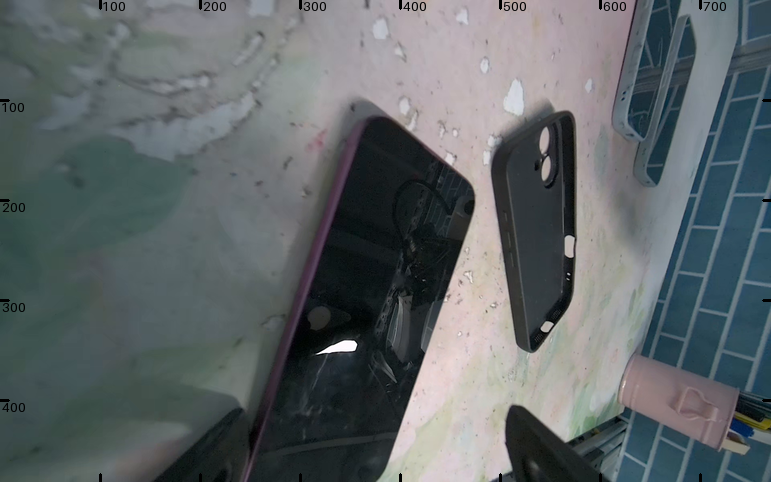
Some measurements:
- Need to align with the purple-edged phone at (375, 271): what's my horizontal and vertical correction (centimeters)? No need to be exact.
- 0 cm right and 4 cm up
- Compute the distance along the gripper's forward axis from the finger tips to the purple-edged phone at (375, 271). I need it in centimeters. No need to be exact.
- ~3 cm
